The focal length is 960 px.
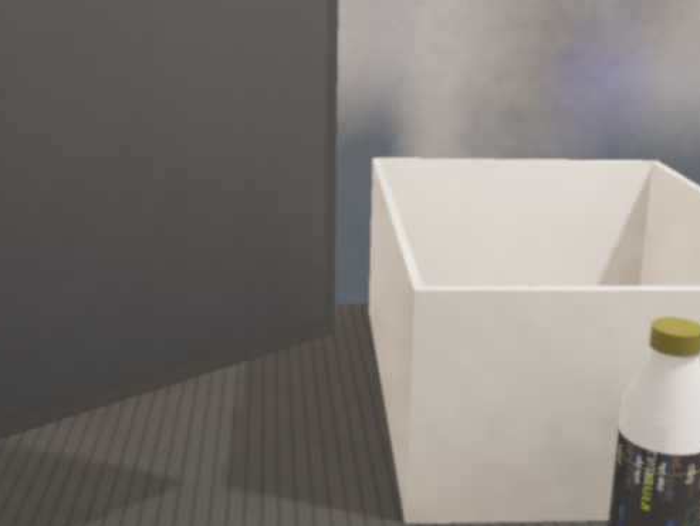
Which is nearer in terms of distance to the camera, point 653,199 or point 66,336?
point 66,336

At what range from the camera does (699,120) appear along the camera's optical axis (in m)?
2.781

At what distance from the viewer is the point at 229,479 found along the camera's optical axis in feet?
2.330

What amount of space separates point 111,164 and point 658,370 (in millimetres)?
327

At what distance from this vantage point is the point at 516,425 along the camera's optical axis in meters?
0.640

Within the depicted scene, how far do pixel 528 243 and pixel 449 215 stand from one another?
9.2cm

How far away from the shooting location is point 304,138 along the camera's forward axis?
0.572 meters

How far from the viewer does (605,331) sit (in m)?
0.621

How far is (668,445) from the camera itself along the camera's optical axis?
21.64 inches

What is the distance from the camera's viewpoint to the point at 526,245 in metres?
1.016

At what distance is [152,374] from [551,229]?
58.0 centimetres

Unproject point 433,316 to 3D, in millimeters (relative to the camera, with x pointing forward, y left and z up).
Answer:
(613, -54, -34)

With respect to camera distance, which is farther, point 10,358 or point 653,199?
point 653,199

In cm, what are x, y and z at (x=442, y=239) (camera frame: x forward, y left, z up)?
(101.0, -9.8, 2.5)

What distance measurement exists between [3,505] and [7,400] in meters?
0.224

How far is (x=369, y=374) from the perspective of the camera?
2.912ft
